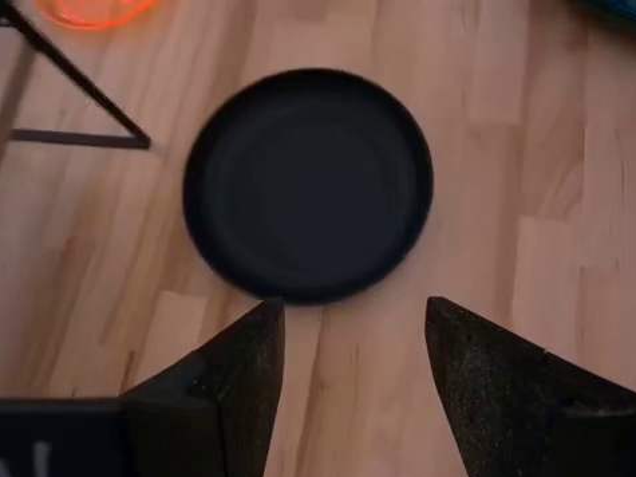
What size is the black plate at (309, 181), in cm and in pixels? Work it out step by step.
Real size ≈ 19.4 cm
Edge pixels: (184, 186), (431, 186)
Size in the image = 431 - 184 = 247 px
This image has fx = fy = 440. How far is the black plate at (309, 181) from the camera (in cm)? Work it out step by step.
Distance from the camera = focal length * real size / size in the image = 440 * 19.4 / 247 = 34.6 cm
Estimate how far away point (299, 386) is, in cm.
32.3
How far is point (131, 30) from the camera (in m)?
0.423
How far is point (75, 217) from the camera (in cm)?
37.6
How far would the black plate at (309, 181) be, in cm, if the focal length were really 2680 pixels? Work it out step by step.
Distance from the camera = focal length * real size / size in the image = 2680 * 19.4 / 247 = 210.5 cm
